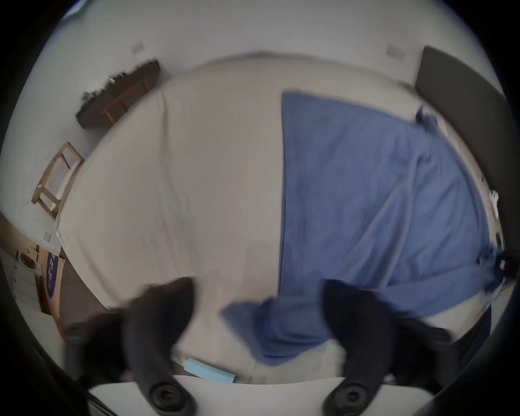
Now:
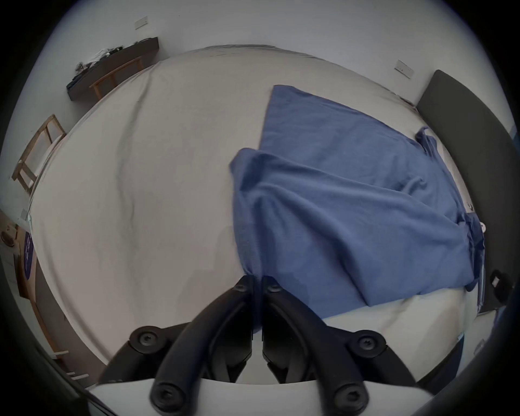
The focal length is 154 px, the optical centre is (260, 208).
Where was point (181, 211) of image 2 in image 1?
[231, 194]
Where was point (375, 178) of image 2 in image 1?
[376, 156]
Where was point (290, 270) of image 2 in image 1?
[317, 225]
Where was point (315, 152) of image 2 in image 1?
[324, 143]
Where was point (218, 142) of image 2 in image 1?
[249, 144]
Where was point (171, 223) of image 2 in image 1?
[224, 203]
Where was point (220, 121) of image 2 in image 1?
[246, 128]
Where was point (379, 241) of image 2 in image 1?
[384, 202]
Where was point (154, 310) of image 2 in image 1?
[213, 270]
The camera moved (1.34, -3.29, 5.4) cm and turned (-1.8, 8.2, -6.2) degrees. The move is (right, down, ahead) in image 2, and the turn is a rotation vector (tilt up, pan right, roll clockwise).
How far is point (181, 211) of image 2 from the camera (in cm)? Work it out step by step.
Match in image 1: (231, 194)
Lens distortion: too large to triangulate
Depth by eye ~ 13.8 cm
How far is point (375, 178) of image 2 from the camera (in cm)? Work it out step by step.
Match in image 1: (376, 156)
Lens distortion: too large to triangulate
Depth by eye ~ 17.3 cm
